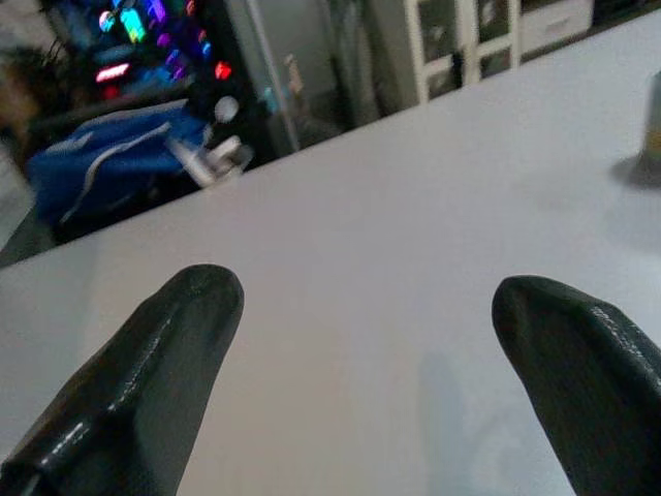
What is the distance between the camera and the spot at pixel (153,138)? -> Maybe 69.0 centimetres.
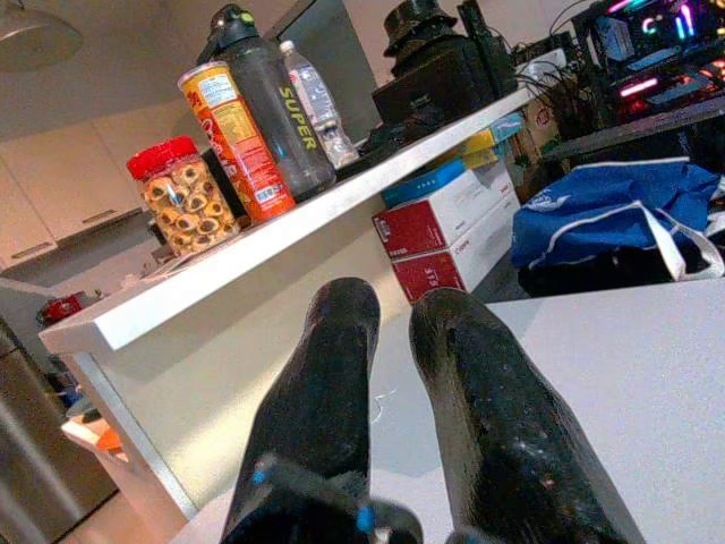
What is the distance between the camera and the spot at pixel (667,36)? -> Maybe 100.4 centimetres.
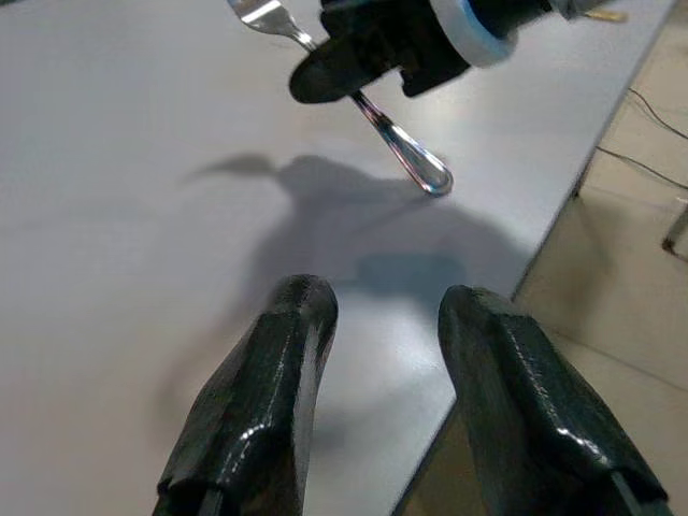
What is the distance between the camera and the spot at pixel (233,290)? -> Maybe 19.0 centimetres.
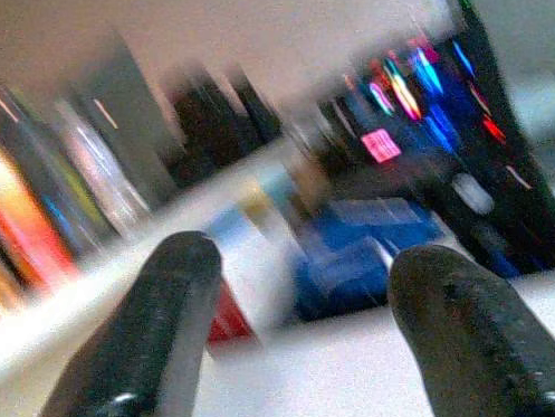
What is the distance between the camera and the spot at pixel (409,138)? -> Maybe 124.6 centimetres.
